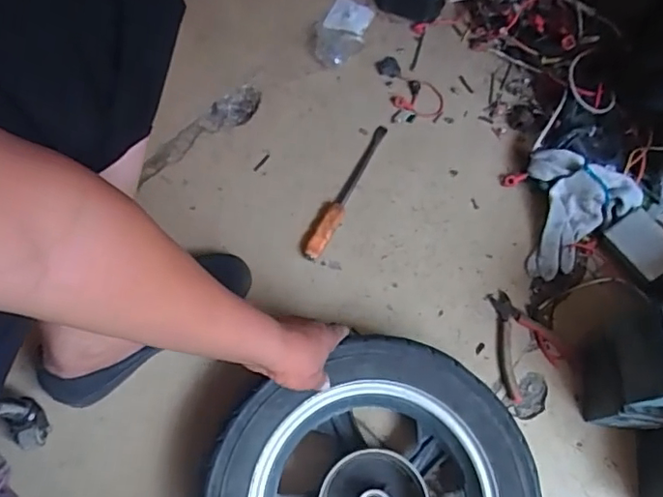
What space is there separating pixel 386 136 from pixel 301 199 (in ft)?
0.56

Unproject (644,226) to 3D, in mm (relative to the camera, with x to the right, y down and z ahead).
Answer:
(435, -30, 748)

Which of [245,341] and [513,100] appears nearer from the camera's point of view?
[245,341]

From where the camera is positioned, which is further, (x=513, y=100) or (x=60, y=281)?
(x=513, y=100)

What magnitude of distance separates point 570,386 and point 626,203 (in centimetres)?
26.8

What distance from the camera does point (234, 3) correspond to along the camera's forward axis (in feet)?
3.07

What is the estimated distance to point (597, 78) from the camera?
2.625 ft

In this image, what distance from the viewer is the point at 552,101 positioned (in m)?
0.84

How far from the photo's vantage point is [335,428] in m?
0.67

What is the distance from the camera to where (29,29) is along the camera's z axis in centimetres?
31.6

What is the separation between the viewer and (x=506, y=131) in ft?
2.80

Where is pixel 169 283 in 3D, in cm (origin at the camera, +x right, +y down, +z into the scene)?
(-11.4, 2.5, 39.1)

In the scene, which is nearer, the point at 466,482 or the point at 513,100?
the point at 466,482

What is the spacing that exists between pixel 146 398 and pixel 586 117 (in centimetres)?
72.5

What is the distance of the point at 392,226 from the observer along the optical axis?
795mm

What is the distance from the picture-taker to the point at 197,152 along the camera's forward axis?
0.84m

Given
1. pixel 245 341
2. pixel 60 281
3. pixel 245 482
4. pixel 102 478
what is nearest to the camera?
pixel 60 281

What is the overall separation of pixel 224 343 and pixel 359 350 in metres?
0.22

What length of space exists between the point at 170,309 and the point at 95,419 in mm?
375

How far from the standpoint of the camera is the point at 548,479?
680 mm

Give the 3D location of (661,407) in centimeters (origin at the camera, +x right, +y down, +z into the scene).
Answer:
(37.2, 17.9, 61.0)

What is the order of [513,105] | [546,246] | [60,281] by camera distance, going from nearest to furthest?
[60,281]
[546,246]
[513,105]

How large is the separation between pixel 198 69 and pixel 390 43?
311 millimetres
